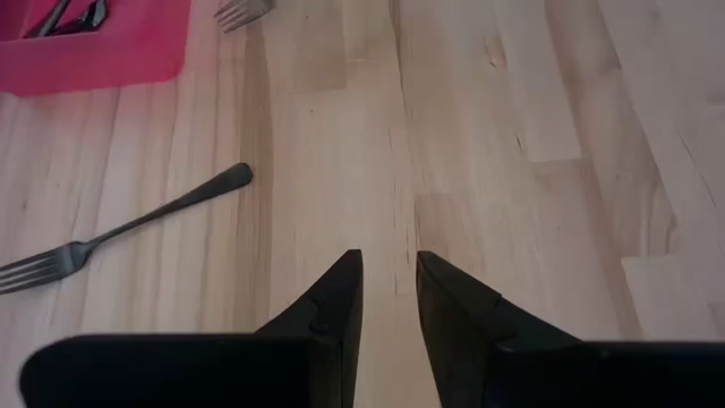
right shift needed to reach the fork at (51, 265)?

No.

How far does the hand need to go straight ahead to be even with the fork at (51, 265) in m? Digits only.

0.152

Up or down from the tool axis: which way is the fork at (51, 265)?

down

